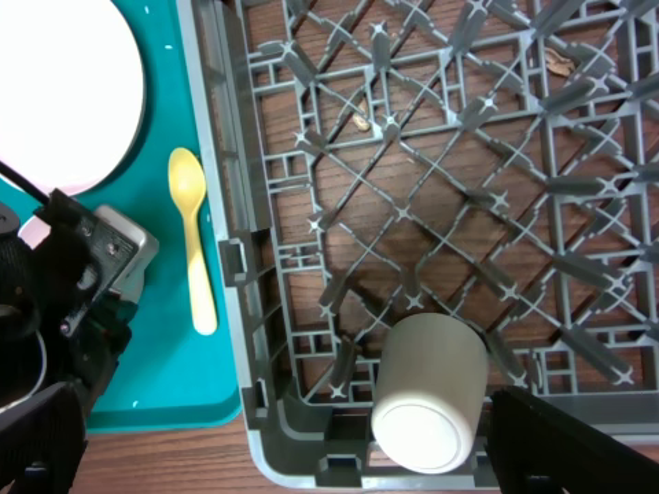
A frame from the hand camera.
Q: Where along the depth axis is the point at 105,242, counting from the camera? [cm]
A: 25.4cm
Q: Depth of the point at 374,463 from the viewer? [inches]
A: 11.5in
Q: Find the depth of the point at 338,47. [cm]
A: 33.2cm
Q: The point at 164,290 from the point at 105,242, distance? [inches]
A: 5.6in
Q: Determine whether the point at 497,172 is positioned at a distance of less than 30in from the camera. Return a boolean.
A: true
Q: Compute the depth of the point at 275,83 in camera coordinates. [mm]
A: 337mm
